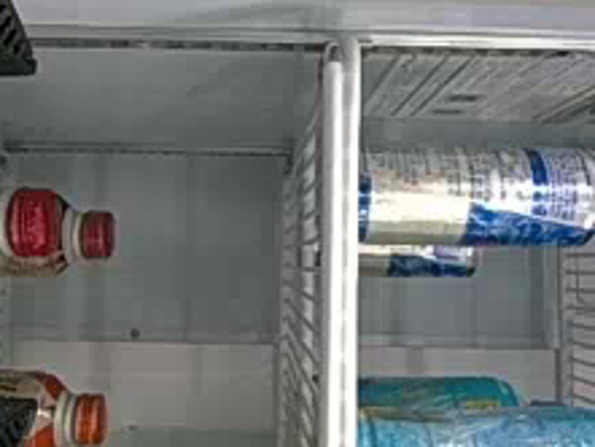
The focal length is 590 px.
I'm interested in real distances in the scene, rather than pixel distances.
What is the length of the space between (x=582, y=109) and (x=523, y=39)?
0.499 feet

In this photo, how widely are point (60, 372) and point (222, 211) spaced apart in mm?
227

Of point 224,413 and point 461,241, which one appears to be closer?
point 461,241

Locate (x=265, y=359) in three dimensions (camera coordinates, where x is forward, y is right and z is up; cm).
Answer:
(57.7, -3.3, -13.5)

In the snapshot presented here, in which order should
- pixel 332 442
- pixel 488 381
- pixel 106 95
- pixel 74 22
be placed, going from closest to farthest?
pixel 332 442 → pixel 74 22 → pixel 106 95 → pixel 488 381

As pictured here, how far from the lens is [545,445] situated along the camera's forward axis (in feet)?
1.00

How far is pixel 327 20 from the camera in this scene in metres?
0.28

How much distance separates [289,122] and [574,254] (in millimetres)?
324

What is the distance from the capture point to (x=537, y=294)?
2.050 feet

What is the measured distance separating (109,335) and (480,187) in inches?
16.72

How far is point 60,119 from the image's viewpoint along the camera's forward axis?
0.46 m

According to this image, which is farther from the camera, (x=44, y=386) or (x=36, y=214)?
(x=44, y=386)

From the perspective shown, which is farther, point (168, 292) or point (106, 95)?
point (168, 292)

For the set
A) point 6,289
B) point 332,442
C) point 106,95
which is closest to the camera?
point 332,442

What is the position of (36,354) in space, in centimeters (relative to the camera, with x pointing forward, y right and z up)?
(55.8, -26.0, -13.0)

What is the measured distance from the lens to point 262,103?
411 mm

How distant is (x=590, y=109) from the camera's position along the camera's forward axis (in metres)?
0.42

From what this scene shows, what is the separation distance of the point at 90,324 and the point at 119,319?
3.1cm

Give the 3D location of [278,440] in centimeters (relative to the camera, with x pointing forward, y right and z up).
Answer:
(56.5, -1.9, -21.1)

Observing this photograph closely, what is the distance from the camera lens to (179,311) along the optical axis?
58.9cm

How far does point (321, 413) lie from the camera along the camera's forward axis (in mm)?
247

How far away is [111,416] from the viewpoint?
56.0 centimetres

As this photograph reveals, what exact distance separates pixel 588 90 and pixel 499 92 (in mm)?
52
